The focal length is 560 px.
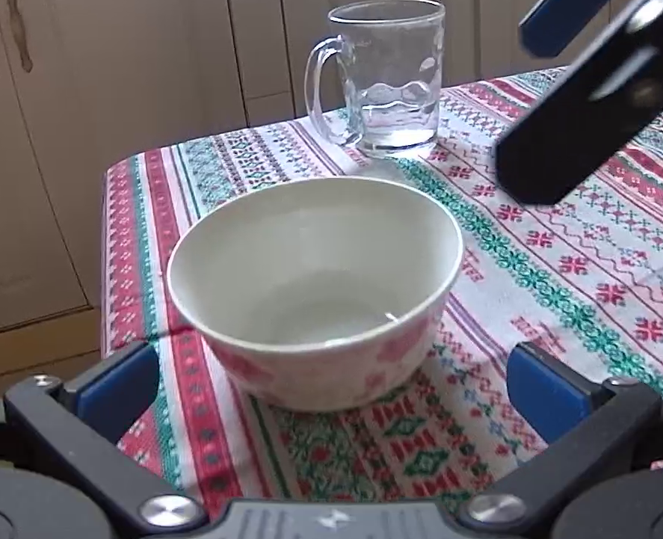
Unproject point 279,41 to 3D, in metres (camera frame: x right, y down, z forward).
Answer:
(-0.086, -0.374, 0.863)

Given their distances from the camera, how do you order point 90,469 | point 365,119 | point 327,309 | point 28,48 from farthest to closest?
point 28,48, point 365,119, point 327,309, point 90,469

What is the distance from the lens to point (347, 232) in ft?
0.79

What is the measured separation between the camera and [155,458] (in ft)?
0.63

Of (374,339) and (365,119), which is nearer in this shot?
(374,339)

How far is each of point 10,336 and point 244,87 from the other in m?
0.66

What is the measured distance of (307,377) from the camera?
170mm

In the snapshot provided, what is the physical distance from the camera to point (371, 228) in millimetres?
239

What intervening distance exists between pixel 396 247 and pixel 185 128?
741 millimetres

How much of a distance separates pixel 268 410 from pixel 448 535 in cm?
15.9

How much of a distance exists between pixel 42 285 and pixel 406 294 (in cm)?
90.1

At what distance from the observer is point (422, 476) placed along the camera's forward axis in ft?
0.58

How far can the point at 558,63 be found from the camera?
1056 mm

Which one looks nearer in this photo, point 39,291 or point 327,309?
point 327,309

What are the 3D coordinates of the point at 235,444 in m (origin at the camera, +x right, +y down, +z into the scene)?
(-0.035, 0.064, 0.193)

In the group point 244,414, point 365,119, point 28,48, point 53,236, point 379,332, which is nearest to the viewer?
point 379,332

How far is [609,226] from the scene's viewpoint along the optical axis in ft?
0.92

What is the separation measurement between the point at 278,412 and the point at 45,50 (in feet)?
2.56

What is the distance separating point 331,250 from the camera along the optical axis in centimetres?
24.4

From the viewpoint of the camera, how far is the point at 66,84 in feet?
2.54

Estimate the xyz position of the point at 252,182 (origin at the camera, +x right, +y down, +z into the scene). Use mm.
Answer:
(-53, -57, 365)

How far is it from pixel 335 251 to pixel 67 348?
941 millimetres

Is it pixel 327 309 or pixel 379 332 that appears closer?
pixel 379 332
